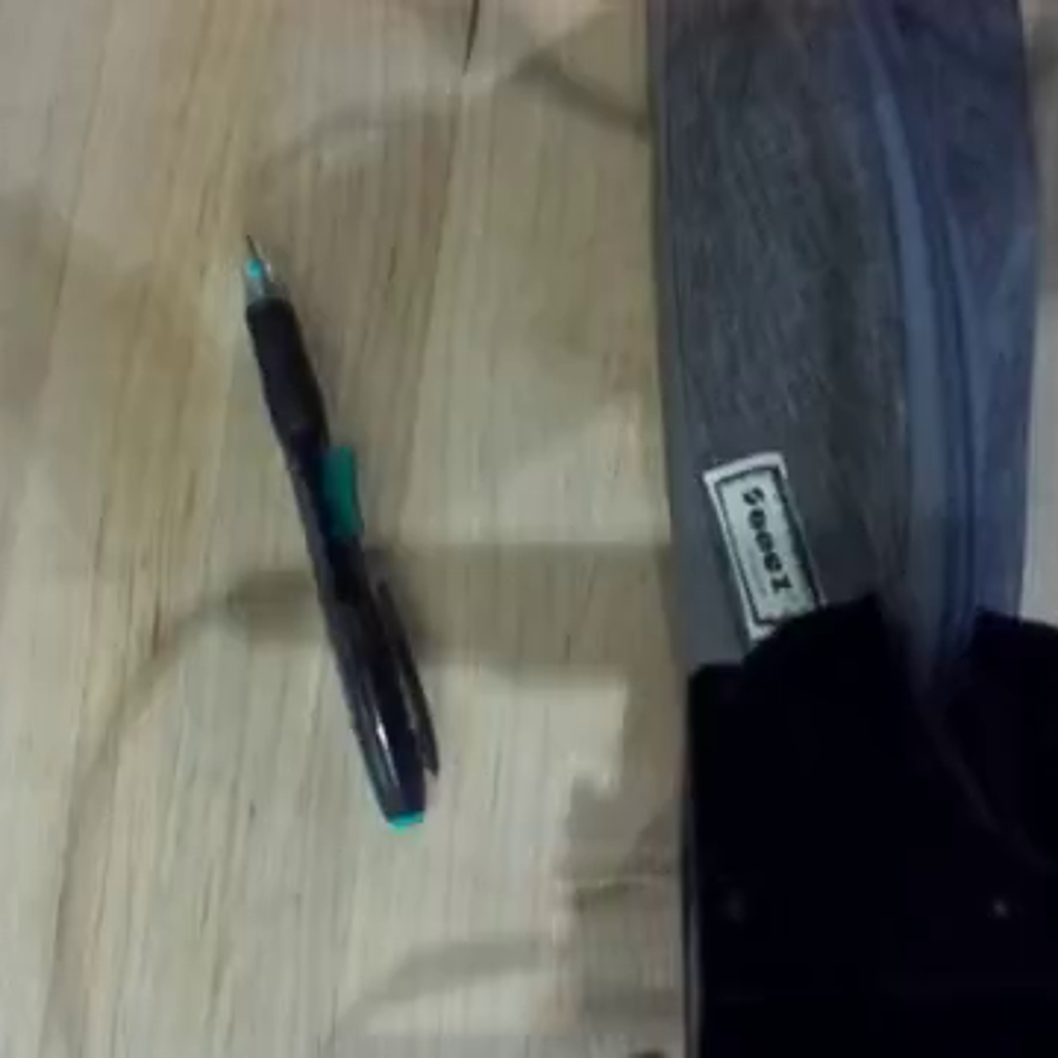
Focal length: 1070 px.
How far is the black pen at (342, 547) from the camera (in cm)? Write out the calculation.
Physical span ≈ 14.5 cm
Edge pixels: (257, 249), (420, 819)
Apparent span = √((420 - 257)² + (819 - 249)²) = 593 px
Distance = focal length · physical span / apparent span = 1070 · 14.5 / 593 = 26.2 cm
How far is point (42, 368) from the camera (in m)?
0.263
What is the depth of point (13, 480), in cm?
25.9
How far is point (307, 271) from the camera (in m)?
0.268
